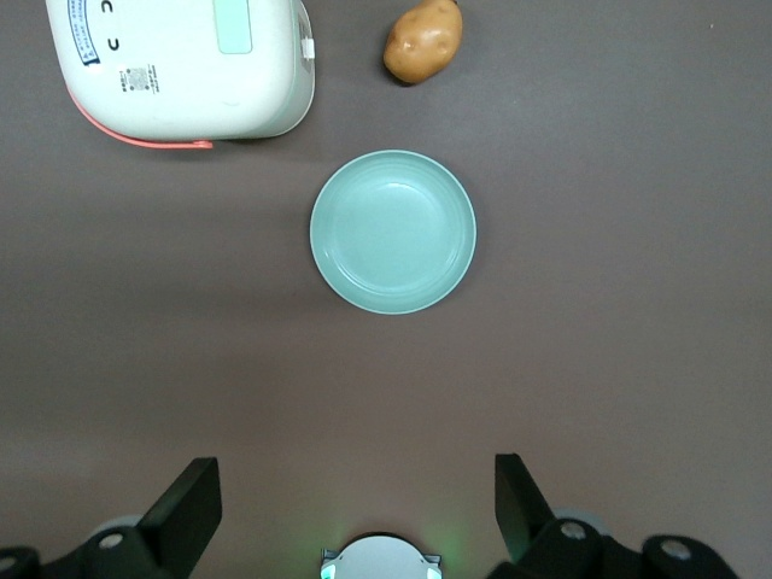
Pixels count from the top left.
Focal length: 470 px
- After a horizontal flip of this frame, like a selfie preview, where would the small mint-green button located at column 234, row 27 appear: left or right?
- Right
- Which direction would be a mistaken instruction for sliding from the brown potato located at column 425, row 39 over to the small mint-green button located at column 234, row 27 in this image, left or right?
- Right
